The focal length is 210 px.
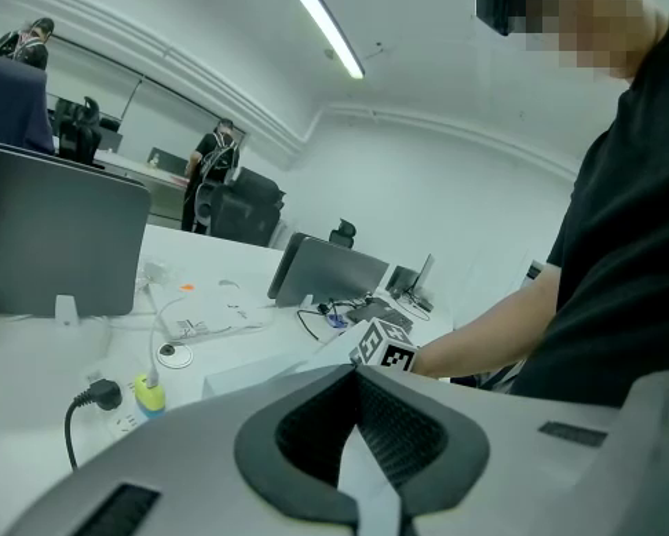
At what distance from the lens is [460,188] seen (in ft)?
7.42

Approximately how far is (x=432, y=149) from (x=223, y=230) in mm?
2768

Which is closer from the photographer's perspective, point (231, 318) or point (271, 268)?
point (231, 318)

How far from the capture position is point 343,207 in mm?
3156

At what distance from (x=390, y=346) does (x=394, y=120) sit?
3.33 meters

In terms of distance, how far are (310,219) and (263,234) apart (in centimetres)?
211.0

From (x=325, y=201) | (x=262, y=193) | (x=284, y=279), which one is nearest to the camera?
(x=284, y=279)

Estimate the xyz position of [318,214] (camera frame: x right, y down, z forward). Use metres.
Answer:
(-0.270, -0.893, 3.410)

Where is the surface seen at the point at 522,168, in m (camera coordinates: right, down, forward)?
(2.292, -1.235, 1.838)

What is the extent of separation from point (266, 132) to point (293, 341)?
368.0 centimetres

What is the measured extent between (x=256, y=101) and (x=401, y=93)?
2.10 m

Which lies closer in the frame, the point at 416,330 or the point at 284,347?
the point at 284,347

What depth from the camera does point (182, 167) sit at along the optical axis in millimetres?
2423

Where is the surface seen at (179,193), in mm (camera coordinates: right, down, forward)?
(-2492, -1167, 2861)

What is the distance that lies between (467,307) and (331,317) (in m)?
2.13

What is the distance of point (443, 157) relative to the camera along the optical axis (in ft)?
7.79

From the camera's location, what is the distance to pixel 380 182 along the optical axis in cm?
284.7

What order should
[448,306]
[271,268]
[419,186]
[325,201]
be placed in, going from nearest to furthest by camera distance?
[271,268] < [448,306] < [419,186] < [325,201]

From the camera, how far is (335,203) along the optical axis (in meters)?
3.25

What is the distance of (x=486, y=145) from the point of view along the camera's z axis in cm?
195.5

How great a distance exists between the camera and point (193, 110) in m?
2.29

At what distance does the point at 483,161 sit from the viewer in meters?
2.10

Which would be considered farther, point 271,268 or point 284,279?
point 271,268
